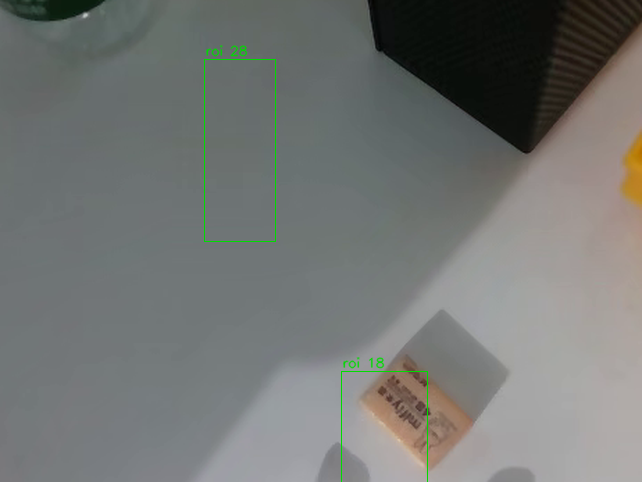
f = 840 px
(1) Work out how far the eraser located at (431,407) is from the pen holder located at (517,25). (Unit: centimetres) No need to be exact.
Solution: Roughly 12 cm.
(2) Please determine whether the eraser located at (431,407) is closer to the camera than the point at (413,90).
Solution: Yes.
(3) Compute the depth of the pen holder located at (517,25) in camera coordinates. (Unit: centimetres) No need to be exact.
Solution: Roughly 23 cm.
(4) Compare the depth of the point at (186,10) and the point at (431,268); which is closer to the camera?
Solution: The point at (431,268).
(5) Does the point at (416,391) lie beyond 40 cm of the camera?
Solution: No.
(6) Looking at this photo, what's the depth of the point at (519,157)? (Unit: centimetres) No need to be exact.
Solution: Roughly 29 cm.
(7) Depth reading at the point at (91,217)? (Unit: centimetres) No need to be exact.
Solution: Roughly 31 cm.
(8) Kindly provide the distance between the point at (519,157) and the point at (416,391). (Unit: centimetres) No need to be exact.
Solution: Roughly 9 cm.
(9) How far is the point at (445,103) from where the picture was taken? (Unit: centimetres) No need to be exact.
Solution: Roughly 30 cm.
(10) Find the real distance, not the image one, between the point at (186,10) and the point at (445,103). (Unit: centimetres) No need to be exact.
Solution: Roughly 11 cm.
